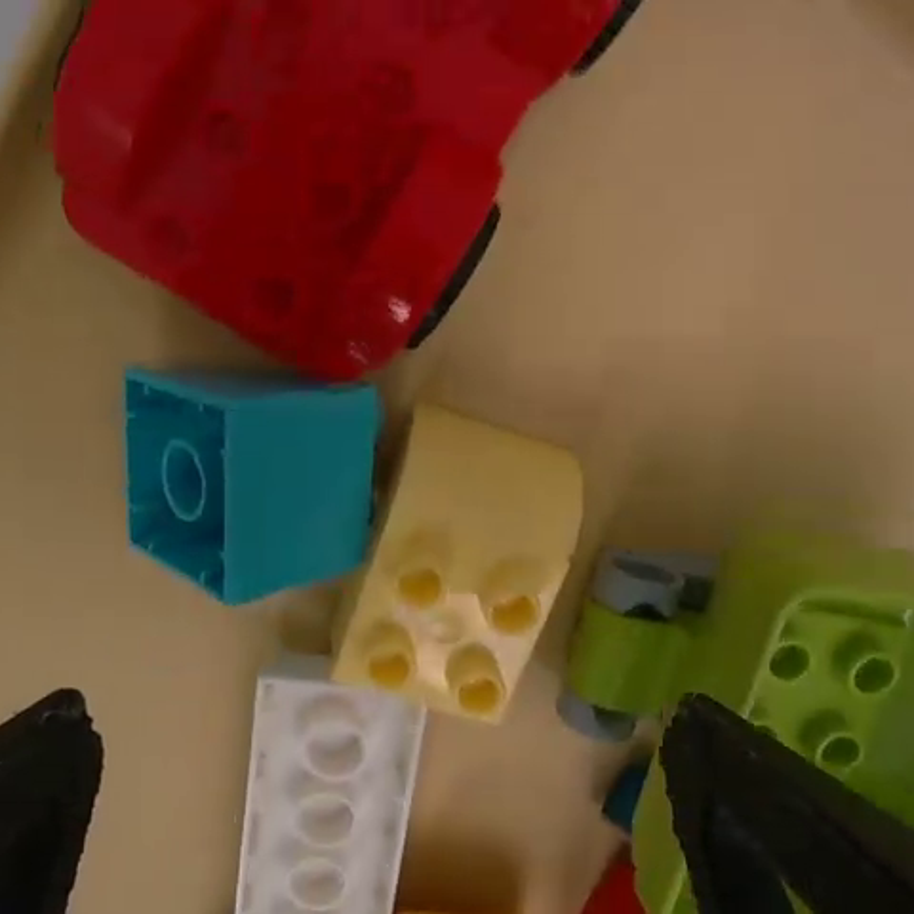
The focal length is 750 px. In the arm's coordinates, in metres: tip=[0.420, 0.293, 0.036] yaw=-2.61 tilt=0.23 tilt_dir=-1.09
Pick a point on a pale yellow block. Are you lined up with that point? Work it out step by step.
Pale yellow block: at (457, 560)
Spot straight below the gripper: (375, 621)
Error right in the picture ≈ 0.015 m
Error up in the picture ≈ 0.011 m
Picture right, in the arm's axes = (cos(yaw), sin(yaw)) = (cos(-2.61), sin(-2.61)) = (-0.862, -0.507)
Picture up, in the arm's axes = (-sin(yaw), cos(yaw)) = (0.507, -0.862)
Move = error right × picture right + error up × picture up = 0.015 × (-0.862, -0.507) + 0.011 × (0.507, -0.862) = (-0.007, -0.017) m
New position = tip + move = (0.420, 0.293) + (-0.007, -0.017) = (0.413, 0.276) m
Length of the move = √((-0.007)² + (-0.017)²) = 0.018 m
Lined up (within 0.02 m)? 0.018 < 0.02, so yes
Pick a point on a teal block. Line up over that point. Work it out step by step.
Teal block: at (254, 482)
Spot straight below the gripper: (375, 621)
Error right in the picture ≈ -0.017 m
Error up in the picture ≈ 0.028 m
Picture right, in the arm's axes = (cos(yaw), sin(yaw)) = (cos(-2.61), sin(-2.61)) = (-0.862, -0.507)
Picture up, in the arm's axes = (-sin(yaw), cos(yaw)) = (0.507, -0.862)
Move = error right × picture right + error up × picture up = -0.017 × (-0.862, -0.507) + 0.028 × (0.507, -0.862) = (0.029, -0.016) m
New position = tip + move = (0.420, 0.293) + (0.029, -0.016) = (0.449, 0.277) m
Length of the move = √(0.029² + (-0.016)²) = 0.033 m
Lined up before moving (within 0.02 m)? 0.033 ≥ 0.02, so no
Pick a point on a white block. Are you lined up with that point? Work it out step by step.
White block: at (330, 789)
Spot straight below the gripper: (375, 621)
Error right in the picture ≈ -0.009 m
Error up in the picture ≈ -0.042 m
Picture right, in the arm's axes = (cos(yaw), sin(yaw)) = (cos(-2.61), sin(-2.61)) = (-0.862, -0.507)
Picture up, in the arm's axes = (-sin(yaw), cos(yaw)) = (0.507, -0.862)
Move = error right × picture right + error up × picture up = -0.009 × (-0.862, -0.507) + (-0.042) × (0.507, -0.862) = (-0.014, 0.041) m
New position = tip + move = (0.420, 0.293) + (-0.014, 0.041) = (0.406, 0.334) m
Length of the move = √((-0.014)² + 0.041²) = 0.043 m
Lined up (within 0.02 m)? 0.043 ≥ 0.02, so no
